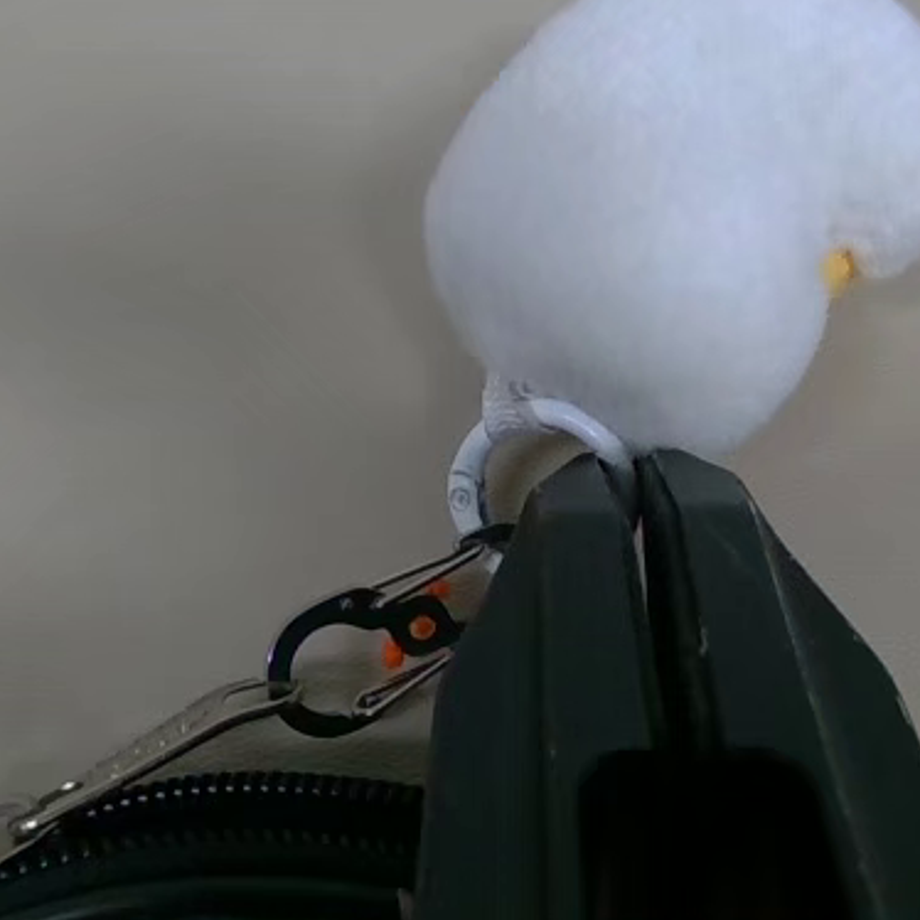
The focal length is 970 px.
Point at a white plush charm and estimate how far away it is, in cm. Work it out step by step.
Pixel: (726, 136)
Edges: (534, 39), (825, 307)
Size in pixels = √((825 - 534)² + (307 - 39)²) = 396 px
Real size ≈ 4.0 cm
Depth = focal length · real size / size in pixels = 970 · 4.0 / 396 = 9.8 cm
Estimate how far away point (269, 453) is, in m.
0.121
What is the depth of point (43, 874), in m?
0.100
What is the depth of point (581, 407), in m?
0.098
